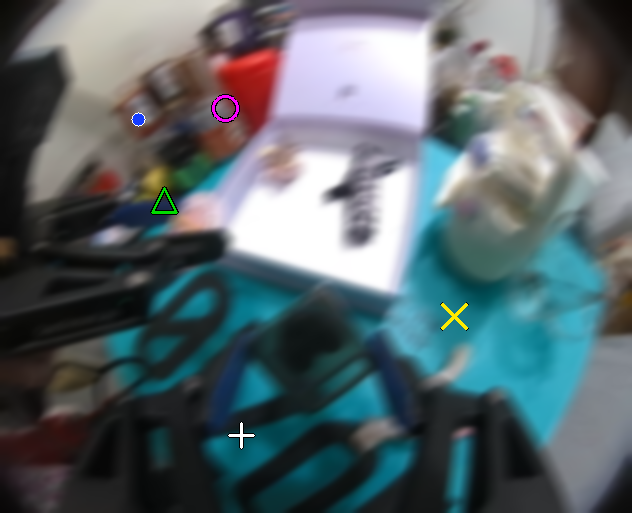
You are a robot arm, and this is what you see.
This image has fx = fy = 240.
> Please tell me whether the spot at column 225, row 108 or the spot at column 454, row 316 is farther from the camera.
spot at column 225, row 108
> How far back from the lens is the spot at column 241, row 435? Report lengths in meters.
0.200
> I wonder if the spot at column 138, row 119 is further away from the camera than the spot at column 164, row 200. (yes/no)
Yes
